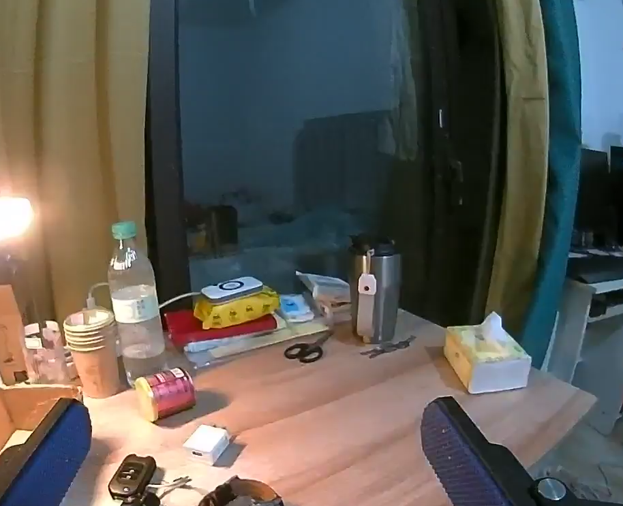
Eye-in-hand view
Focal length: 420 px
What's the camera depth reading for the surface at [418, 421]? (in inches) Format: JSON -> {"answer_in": 18.2}
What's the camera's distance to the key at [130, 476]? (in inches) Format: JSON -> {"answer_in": 13.4}
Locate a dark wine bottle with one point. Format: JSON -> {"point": null}
